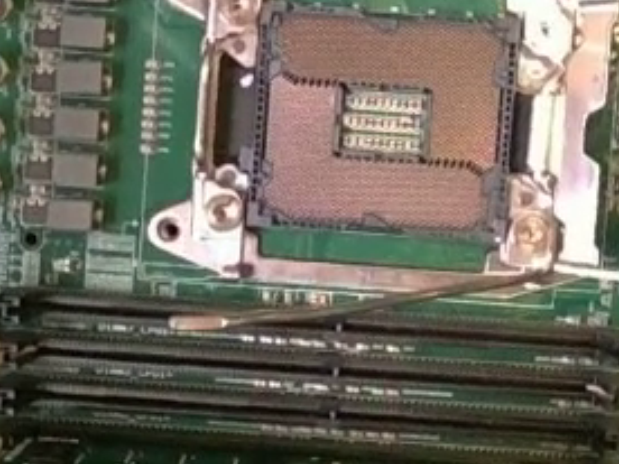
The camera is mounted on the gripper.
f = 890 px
Query: If paint floods the photo upward from the bottom, does the flat green stick near (317, 460) stay clear of it longer than the square metal socket near (375, 128)?
Result: No
Query: After turning the picture upside down, would the flat green stick near (317, 460) end up nearer the bottom edge than the square metal socket near (375, 128)?
Result: No
